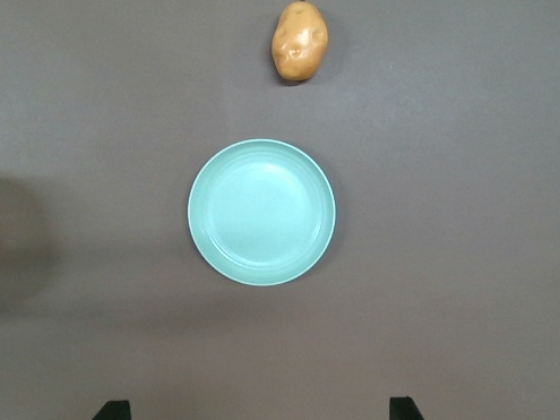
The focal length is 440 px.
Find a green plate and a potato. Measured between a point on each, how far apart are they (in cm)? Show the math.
Green plate: pixel (260, 210), depth ≈ 59.7 cm
Potato: pixel (301, 33), depth ≈ 51.4 cm
Offset in the image plane ≈ 21.0 cm
Depth offset = 59.7 - 51.4 = 8.3 cm
Straight-line distance = √(offset in the image plane² + depth offset²) = √(21.0² + 8.3²) = 22.6 cm
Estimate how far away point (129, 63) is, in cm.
57.1
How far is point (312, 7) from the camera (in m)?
0.52
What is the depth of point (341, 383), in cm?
65.6
